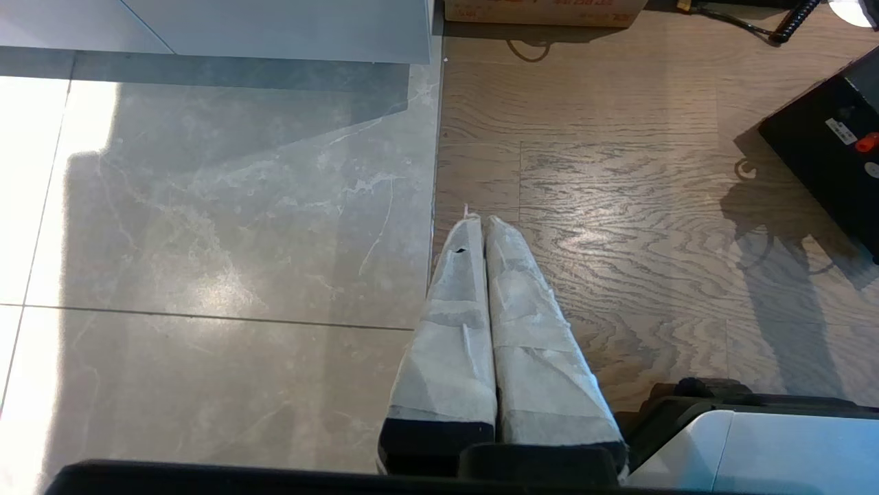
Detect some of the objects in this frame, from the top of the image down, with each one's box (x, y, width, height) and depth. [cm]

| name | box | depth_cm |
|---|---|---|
| white cabinet | [124, 0, 309, 63] | 53.4 |
| black box | [759, 48, 120, 215] | 57.7 |

